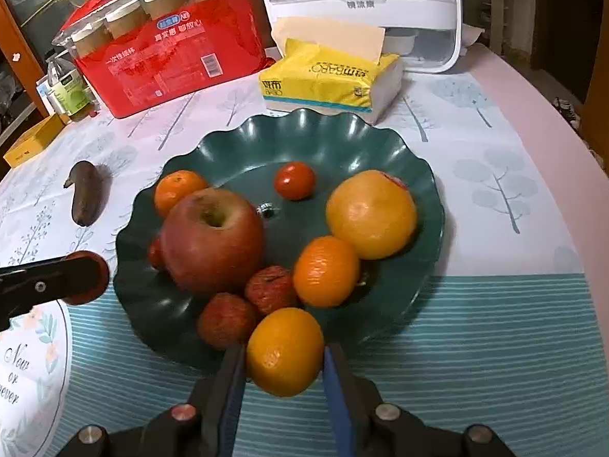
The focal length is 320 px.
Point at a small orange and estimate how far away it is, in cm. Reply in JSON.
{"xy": [284, 351], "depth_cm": 11.0}
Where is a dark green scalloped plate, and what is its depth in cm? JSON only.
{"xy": [314, 142], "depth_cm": 25.9}
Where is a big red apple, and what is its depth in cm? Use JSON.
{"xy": [213, 240], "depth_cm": 16.3}
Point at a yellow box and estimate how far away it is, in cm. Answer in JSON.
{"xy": [36, 140], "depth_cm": 50.3}
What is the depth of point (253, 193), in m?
0.248
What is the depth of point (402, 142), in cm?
21.6
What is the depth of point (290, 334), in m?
0.114
